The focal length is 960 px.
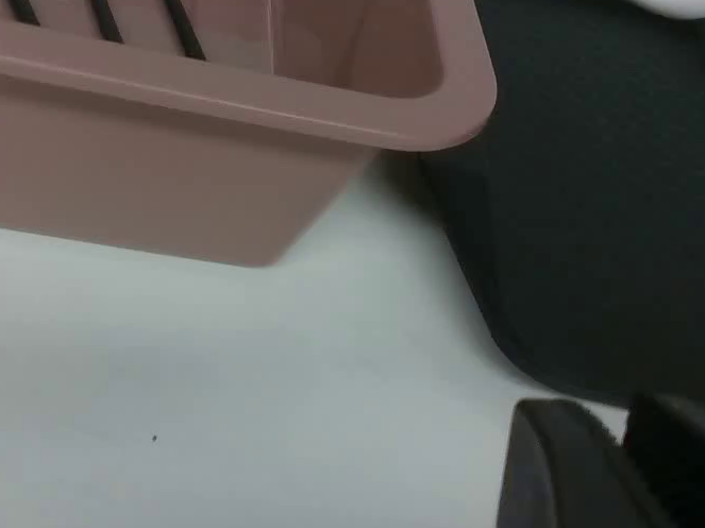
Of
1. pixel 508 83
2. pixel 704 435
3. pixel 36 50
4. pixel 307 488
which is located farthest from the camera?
pixel 508 83

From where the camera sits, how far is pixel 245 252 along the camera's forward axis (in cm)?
29.6

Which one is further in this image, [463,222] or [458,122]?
[463,222]

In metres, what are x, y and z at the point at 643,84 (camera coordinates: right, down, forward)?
(0.135, -0.084, 0.468)

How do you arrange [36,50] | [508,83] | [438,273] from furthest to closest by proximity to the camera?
[508,83] → [438,273] → [36,50]

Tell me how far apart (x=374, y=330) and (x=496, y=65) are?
0.585ft

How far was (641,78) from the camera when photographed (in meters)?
0.472

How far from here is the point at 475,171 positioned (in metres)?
0.372

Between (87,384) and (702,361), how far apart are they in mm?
208

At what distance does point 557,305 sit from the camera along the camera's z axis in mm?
337

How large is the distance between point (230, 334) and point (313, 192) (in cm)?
5.2

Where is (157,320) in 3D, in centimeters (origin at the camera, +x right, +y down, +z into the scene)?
(-5.7, 1.7, 28.0)

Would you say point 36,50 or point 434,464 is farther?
point 434,464

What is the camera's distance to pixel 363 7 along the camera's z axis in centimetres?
32.8

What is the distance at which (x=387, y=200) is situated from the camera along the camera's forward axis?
1.160 ft

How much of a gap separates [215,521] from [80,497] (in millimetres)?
35

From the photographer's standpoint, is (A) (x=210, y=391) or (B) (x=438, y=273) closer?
(A) (x=210, y=391)

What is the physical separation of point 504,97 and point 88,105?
0.232 meters

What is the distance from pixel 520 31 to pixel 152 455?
299 mm

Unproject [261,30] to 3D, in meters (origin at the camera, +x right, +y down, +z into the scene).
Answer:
(-0.038, -0.098, 0.399)

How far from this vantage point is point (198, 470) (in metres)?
0.251

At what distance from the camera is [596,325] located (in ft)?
1.107

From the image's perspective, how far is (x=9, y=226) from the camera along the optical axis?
280 mm
